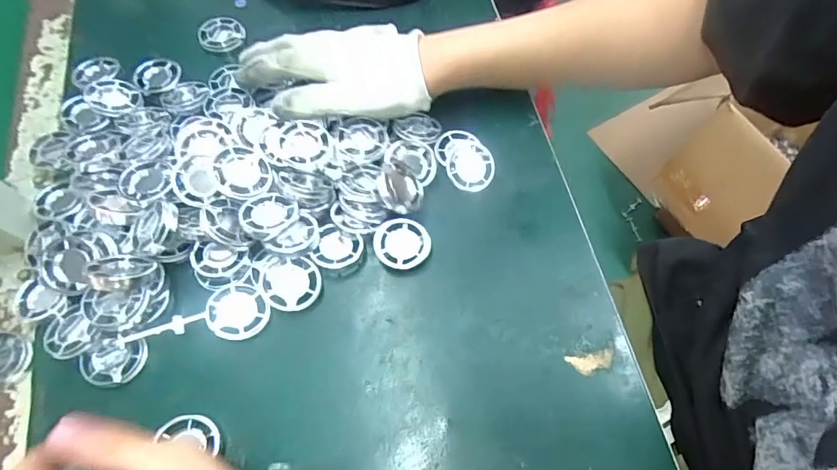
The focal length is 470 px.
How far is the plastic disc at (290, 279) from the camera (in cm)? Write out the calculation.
Opposite edges: (259, 283), (322, 283)
Actual span ≈ 4.5 cm
Apparent span = 322 - 259 = 63 px
Distance = focal length * actual span / apparent span = 470 * 4.5 / 63 = 33.6 cm
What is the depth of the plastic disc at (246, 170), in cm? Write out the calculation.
Opposite edges: (214, 174), (272, 174)
Actual span ≈ 4.2 cm
Apparent span = 272 - 214 = 58 px
Distance = focal length * actual span / apparent span = 470 * 4.2 / 58 = 34.0 cm
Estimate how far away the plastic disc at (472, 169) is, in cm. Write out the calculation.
Opposite edges: (472, 138), (472, 192)
Actual span ≈ 4.4 cm
Apparent span = 192 - 138 = 54 px
Distance = focal length * actual span / apparent span = 470 * 4.4 / 54 = 38.3 cm
